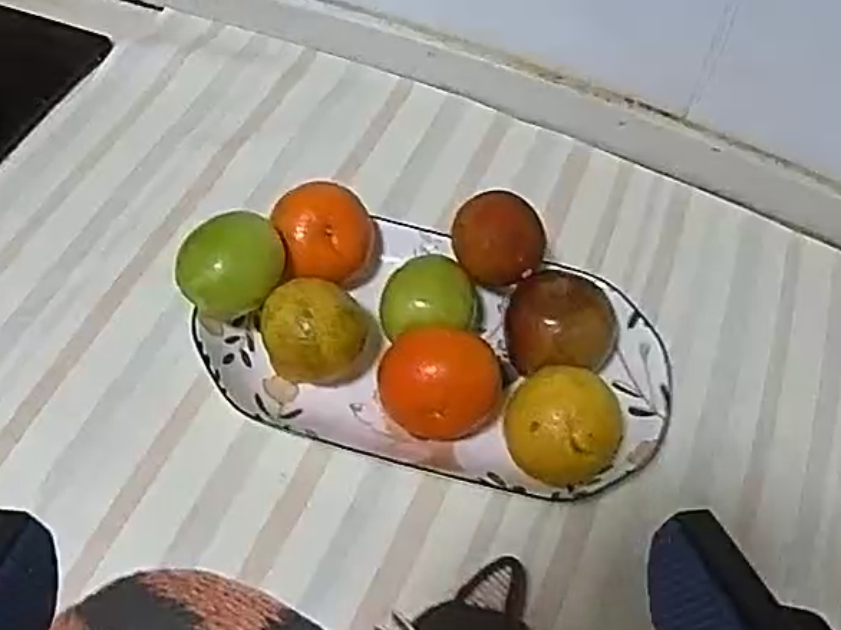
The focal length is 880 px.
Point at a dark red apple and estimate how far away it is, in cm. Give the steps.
Position in the image: (558, 319)
Edges: (505, 323), (617, 318)
Size in pixels = √((617 − 505)² + (323 − 318)²) = 112 px
Actual size ≈ 6.3 cm
Distance from the camera = focal length × actual size ÷ size in pixels = 880 × 6.3 ÷ 112 = 49.5 cm
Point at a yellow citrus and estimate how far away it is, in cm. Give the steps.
Position in the image: (563, 424)
Edges: (549, 369), (578, 487)
Size in pixels = √((578 − 549)² + (487 − 369)²) = 122 px
Actual size ≈ 6.2 cm
Distance from the camera = focal length × actual size ÷ size in pixels = 880 × 6.2 ÷ 122 = 44.7 cm
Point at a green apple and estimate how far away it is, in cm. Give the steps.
Position in the image: (228, 260)
Edges: (180, 292), (281, 241)
Size in pixels = √((281 − 180)² + (292 − 241)²) = 113 px
Actual size ≈ 6.1 cm
Distance from the camera = focal length × actual size ÷ size in pixels = 880 × 6.1 ÷ 113 = 47.5 cm
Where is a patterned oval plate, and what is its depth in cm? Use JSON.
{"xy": [228, 373], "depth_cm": 48.0}
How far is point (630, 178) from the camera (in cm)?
61.8
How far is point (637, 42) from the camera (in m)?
0.567
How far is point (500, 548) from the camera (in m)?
0.447
